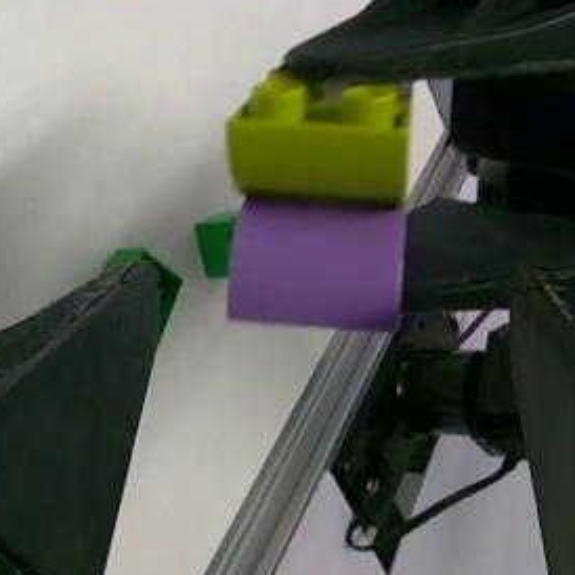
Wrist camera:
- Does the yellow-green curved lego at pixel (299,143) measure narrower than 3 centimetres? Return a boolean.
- true
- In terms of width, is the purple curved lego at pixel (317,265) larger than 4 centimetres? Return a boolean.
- false
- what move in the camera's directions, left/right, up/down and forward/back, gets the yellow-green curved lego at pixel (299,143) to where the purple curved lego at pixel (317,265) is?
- right by 0.3 centimetres, then down by 2.3 centimetres, then forward by 0.3 centimetres
